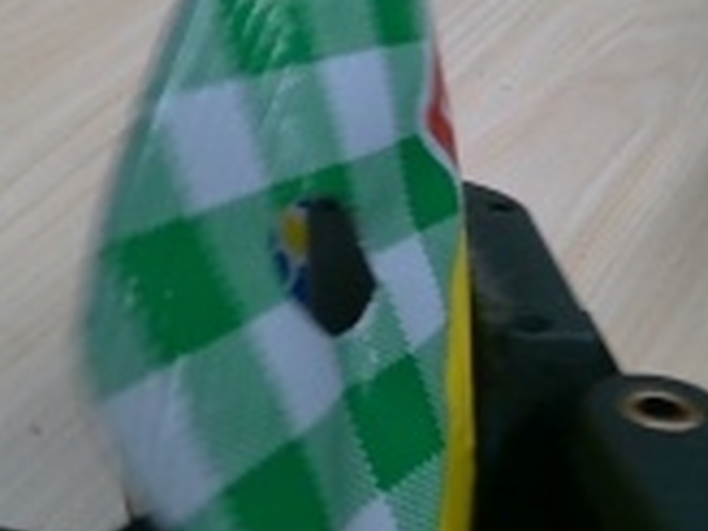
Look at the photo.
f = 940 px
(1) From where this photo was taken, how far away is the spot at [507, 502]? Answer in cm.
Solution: around 8.2 cm
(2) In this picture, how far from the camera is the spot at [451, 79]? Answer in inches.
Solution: around 12.8 in
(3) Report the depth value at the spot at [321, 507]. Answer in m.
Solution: around 0.064 m
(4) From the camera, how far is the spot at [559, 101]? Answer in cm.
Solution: around 32.2 cm
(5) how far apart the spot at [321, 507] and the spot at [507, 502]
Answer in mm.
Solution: around 24 mm
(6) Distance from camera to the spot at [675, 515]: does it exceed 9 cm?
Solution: no
